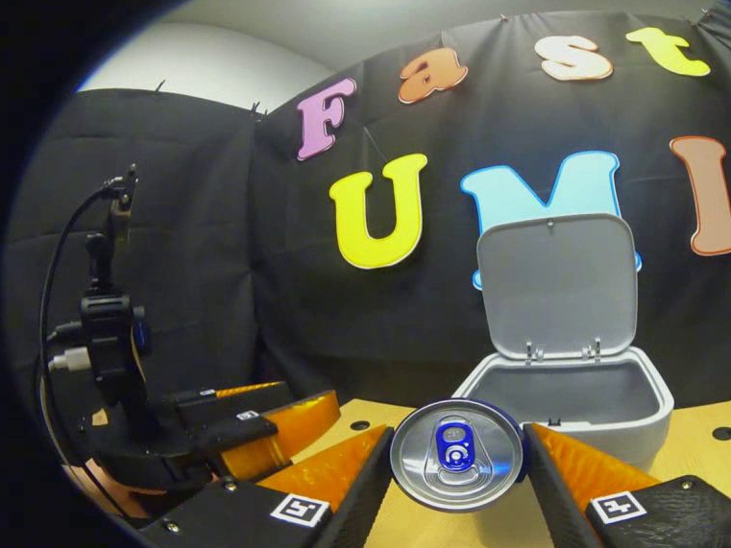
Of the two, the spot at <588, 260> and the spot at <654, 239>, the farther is the spot at <654, 239>.
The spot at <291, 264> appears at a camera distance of 35 inches.
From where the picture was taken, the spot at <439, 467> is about 4 inches away.
